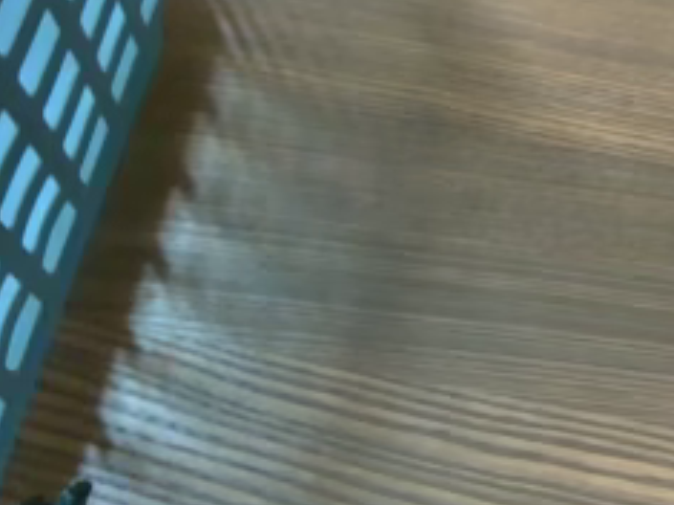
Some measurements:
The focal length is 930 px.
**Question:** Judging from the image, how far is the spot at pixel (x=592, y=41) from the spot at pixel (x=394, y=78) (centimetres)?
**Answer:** around 9.6 cm

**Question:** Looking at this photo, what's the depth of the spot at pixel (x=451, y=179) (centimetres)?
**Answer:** around 41.1 cm

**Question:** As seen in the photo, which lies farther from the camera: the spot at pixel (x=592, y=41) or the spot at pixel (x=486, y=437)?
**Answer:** the spot at pixel (x=592, y=41)

